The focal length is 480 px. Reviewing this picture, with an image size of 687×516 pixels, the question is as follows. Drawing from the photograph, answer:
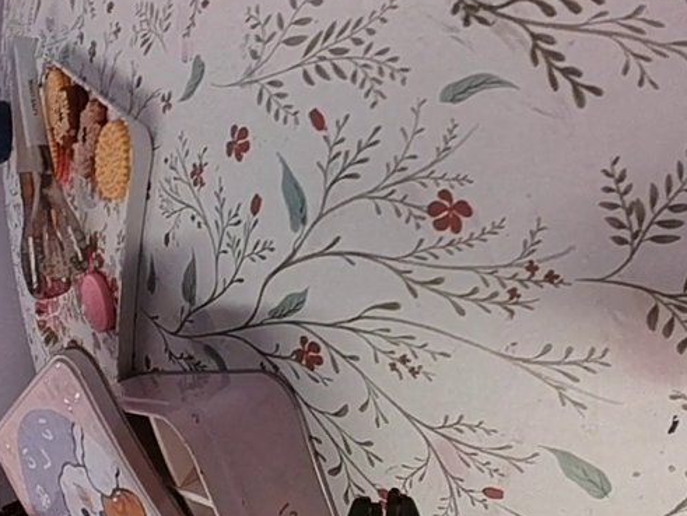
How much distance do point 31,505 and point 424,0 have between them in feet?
1.233

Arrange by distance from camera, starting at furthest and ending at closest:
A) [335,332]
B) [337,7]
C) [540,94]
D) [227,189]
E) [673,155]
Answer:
[227,189]
[335,332]
[337,7]
[540,94]
[673,155]

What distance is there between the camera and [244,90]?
195 millimetres

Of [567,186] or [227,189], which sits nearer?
[567,186]

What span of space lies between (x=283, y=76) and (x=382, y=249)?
8.0 cm

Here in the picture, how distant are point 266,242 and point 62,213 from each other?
0.227 meters

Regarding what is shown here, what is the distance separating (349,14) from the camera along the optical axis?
155 mm

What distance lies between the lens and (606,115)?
0.109 m

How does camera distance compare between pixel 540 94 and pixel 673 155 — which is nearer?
pixel 673 155

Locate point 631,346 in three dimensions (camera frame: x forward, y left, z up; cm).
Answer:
(11.3, -7.9, -2.4)

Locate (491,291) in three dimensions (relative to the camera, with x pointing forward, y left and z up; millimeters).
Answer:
(139, -45, -10)

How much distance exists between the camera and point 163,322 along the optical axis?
27.6 centimetres

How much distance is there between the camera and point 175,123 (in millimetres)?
233

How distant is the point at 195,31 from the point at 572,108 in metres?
0.183

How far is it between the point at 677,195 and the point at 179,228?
22.4cm

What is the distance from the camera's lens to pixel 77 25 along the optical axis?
31.7 centimetres

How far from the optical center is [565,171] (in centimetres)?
11.9

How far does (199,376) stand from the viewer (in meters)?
0.244

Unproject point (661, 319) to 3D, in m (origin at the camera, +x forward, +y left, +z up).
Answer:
(0.107, -0.085, -0.016)

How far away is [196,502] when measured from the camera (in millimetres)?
195

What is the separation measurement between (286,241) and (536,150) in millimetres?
106

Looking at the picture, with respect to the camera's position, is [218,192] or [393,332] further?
[218,192]

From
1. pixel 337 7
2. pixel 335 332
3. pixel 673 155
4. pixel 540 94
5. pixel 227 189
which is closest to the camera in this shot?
pixel 673 155
